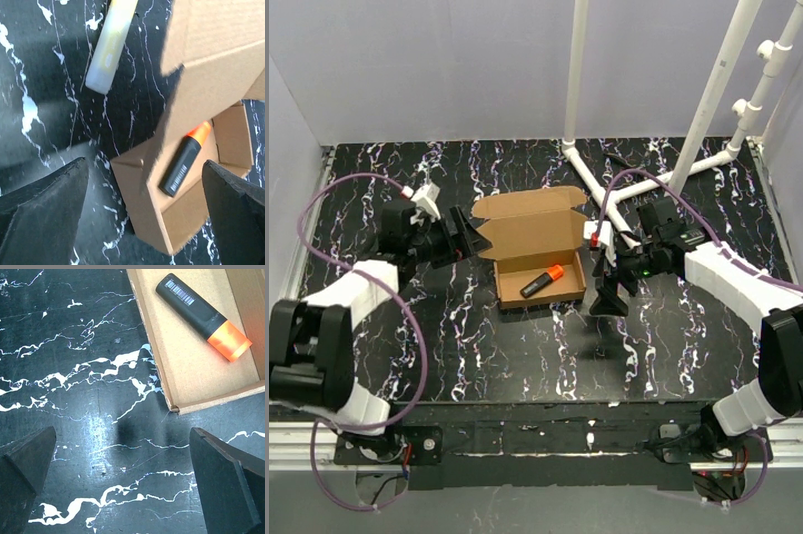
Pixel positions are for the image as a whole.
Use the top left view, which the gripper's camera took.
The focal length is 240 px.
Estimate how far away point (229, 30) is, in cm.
15.3
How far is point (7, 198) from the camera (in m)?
0.08
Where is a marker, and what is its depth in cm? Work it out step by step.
Location: (186, 160)
Opposite edges: (175, 152), (194, 162)
Size in the image = √((194 − 175)² + (162 − 152)²) = 21 px
True size ≈ 2.6 cm
Distance from the camera = focal length × true size ÷ size in the image = 240 × 2.6 ÷ 21 = 29.7 cm
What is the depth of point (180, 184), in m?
0.28
